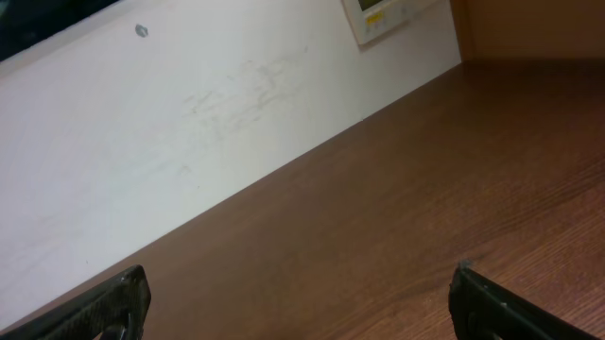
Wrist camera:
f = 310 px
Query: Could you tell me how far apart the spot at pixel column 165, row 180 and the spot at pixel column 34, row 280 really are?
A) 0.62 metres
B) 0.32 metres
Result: B
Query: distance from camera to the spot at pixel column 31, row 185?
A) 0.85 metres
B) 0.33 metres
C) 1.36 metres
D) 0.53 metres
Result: D
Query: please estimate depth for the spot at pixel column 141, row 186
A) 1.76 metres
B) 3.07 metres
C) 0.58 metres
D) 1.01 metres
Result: C
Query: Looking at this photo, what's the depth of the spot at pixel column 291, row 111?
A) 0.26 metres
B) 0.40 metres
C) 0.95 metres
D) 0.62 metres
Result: D
